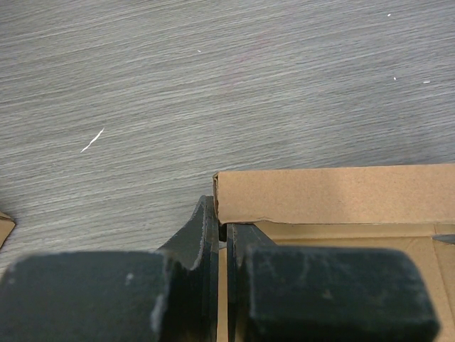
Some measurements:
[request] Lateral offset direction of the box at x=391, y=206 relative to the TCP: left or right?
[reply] Right.
